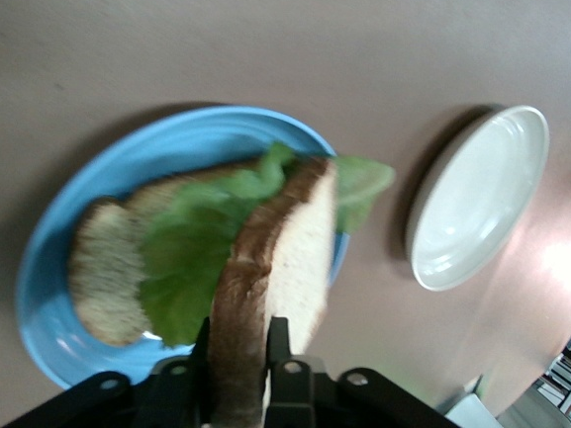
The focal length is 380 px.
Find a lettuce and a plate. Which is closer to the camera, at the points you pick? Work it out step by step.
Lettuce: at (186, 245), depth: about 19.2 cm
Plate: at (477, 190), depth: about 40.0 cm
Compare the depths: 19.2 < 40.0
Closer to the camera: lettuce
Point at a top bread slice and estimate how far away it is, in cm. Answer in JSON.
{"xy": [274, 275], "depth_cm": 14.0}
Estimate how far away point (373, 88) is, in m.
0.27
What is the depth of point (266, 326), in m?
0.13
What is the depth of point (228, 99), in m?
0.21
